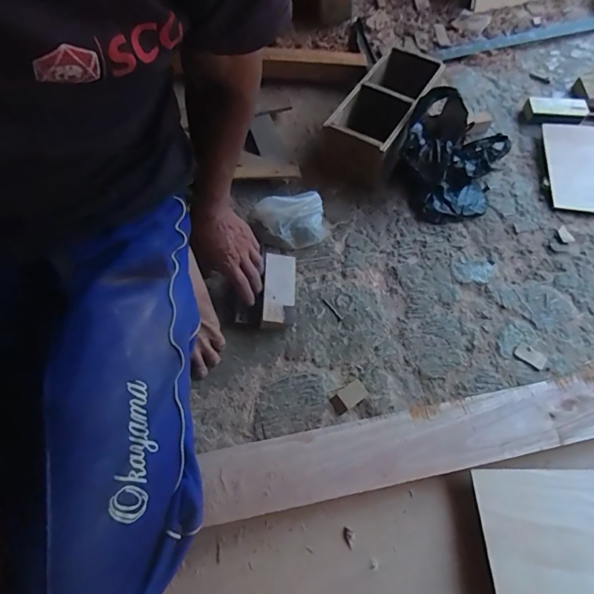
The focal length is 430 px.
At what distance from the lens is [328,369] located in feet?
2.172

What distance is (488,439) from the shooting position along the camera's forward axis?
0.522 meters

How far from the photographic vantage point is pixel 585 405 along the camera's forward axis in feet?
1.779

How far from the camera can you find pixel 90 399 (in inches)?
13.88

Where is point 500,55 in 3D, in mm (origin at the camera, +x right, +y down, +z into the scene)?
(502, -598, 1057)

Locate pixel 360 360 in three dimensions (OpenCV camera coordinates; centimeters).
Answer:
(10.0, 10.0, 67.0)

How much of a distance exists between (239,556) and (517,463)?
341 mm

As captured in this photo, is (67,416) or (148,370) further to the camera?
(148,370)

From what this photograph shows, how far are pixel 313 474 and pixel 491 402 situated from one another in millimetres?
246

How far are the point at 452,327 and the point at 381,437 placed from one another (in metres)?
0.273

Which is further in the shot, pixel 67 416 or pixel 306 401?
pixel 306 401

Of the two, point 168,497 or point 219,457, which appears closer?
point 168,497

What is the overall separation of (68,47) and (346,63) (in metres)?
0.900

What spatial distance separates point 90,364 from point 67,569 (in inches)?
6.02

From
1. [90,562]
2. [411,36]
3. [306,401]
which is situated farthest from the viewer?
[411,36]

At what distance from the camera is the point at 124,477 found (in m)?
0.355

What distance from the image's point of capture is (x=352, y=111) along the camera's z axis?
33.57 inches

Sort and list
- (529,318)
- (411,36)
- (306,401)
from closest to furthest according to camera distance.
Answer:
1. (306,401)
2. (529,318)
3. (411,36)

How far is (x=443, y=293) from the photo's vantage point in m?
0.740

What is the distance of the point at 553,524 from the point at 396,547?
0.578 feet

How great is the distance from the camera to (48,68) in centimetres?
19.7

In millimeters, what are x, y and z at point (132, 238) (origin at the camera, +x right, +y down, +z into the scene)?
(-153, -54, 399)

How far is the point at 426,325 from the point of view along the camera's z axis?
707 mm
